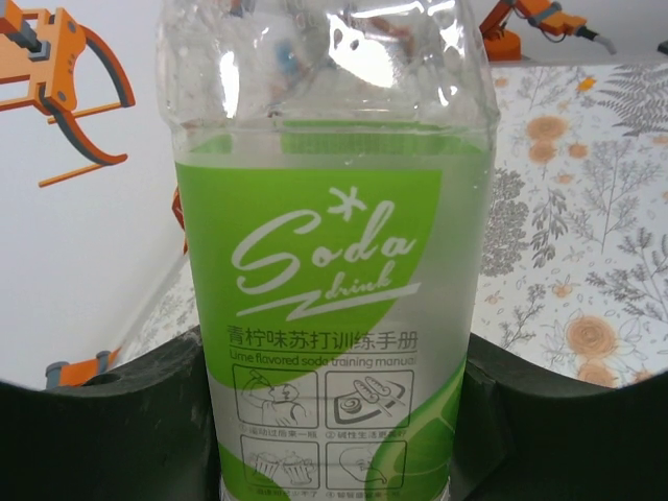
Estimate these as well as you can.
**I want to know how far point (262, 350) is from the camera. A rough figure will do.**
Point (262, 350) appears at a camera distance of 7 centimeters.

**Could you estimate how far point (575, 98) is from the camera? A rough figure will do.**
Point (575, 98) appears at a camera distance of 53 centimeters.

**In this image, which is closer: point (60, 258) or point (325, 180)?**
Between point (325, 180) and point (60, 258), the nearer to the camera turns out to be point (325, 180).

**Depth of point (493, 442) from the viewer? A rough figure will do.**
From the viewpoint of this photo, point (493, 442) is 7 centimeters away.

**How far are point (575, 98) and point (493, 442) from each other? A rough figure will do.**
Measured point to point, point (575, 98) and point (493, 442) are 59 centimeters apart.

**please estimate depth for point (282, 146)
A rough figure will do.**
The estimated depth of point (282, 146) from the camera is 6 centimeters.

**camera to point (198, 218) distance pls
A rough figure will do.**
Point (198, 218) is at a depth of 7 centimeters.

**Judging from the image, how far is point (60, 258) from point (325, 180)? A rough figure will do.**
Measured in 3D, the distance from point (60, 258) to point (325, 180) is 61 centimeters.

